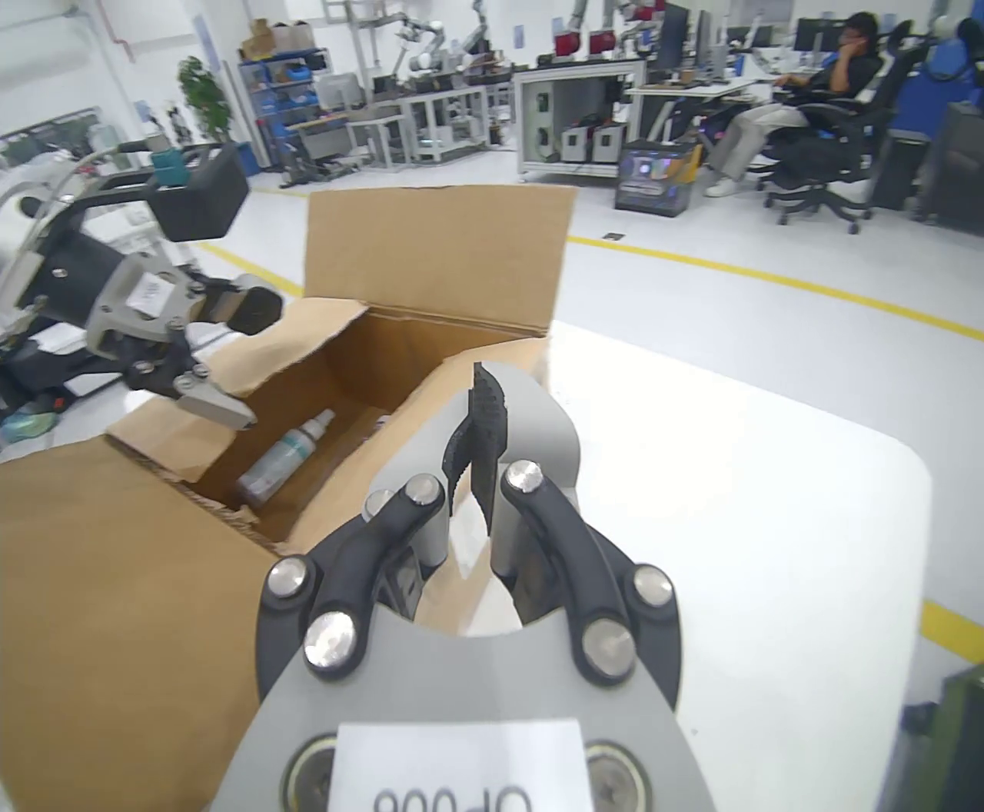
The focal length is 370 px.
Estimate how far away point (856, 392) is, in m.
1.17
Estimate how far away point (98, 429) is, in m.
1.51
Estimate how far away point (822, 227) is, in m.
2.15
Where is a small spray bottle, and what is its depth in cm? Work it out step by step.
Location: (284, 457)
Edge pixels: (244, 498), (332, 412)
Size in the image = √((332 - 244)² + (498 - 412)²) = 123 px
True size ≈ 12.7 cm
Distance from the camera = focal length · true size / size in the image = 370 · 12.7 / 123 = 38.2 cm
